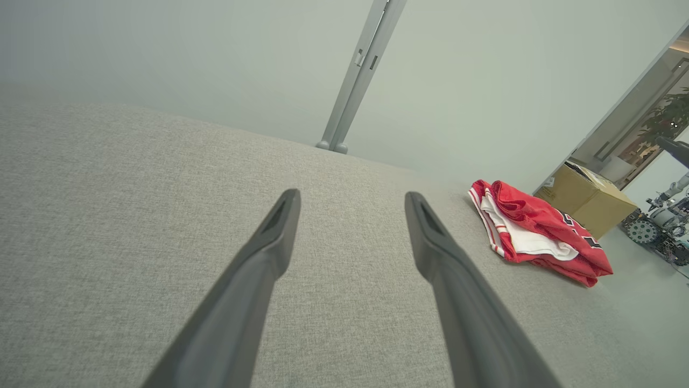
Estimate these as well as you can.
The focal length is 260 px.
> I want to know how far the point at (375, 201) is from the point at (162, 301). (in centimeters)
23.7 centimetres
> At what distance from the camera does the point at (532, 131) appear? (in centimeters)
78.3 centimetres
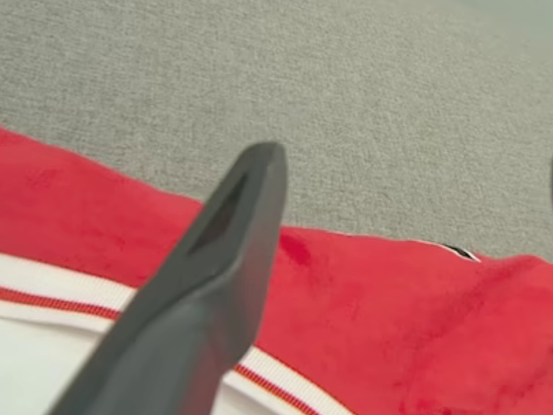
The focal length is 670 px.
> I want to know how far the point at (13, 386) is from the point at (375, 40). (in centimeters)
24.5 centimetres
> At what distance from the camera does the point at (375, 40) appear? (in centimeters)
35.0 centimetres
